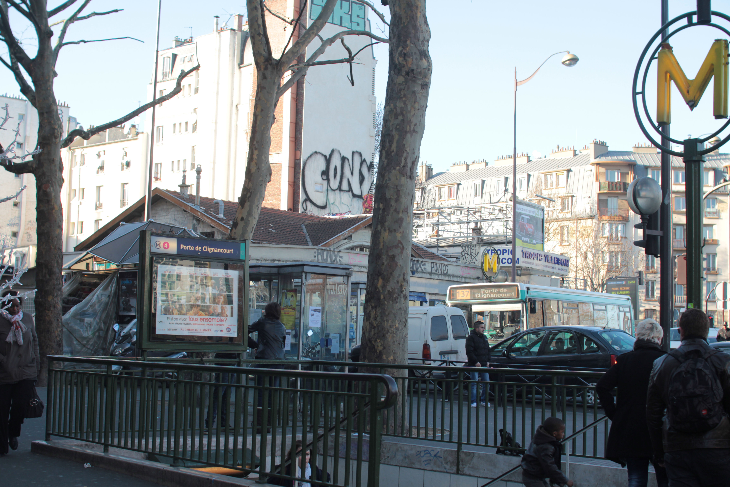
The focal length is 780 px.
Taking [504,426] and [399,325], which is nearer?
[504,426]

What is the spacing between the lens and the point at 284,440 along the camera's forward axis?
6095 millimetres

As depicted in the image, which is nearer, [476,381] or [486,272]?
[476,381]

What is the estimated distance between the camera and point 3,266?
7.12 metres

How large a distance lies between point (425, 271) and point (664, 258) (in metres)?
26.7

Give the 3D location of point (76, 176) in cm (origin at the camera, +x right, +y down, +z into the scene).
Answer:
(-2607, -609, 7097)

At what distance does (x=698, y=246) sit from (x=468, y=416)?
4042 millimetres

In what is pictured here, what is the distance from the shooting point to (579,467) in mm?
8211

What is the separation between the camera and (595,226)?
69599 millimetres

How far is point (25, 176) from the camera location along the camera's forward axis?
6900 cm

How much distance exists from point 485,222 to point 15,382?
166ft

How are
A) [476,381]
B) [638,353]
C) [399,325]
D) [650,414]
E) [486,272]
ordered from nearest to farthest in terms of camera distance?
[650,414] < [638,353] < [476,381] < [399,325] < [486,272]

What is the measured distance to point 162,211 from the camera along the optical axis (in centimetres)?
3401

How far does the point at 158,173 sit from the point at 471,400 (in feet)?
201

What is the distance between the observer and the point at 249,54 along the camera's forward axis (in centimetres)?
5964

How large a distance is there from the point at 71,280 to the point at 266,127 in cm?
1311

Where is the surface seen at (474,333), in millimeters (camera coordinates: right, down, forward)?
(2252, 1852, 16009)

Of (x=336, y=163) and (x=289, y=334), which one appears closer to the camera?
(x=289, y=334)

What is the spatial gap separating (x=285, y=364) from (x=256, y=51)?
267 inches

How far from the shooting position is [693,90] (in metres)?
6.05

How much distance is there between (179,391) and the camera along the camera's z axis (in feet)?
23.3

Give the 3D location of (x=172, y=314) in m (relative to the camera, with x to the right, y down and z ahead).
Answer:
(-2.36, 0.87, 9.57)

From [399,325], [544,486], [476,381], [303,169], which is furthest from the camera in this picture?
[303,169]
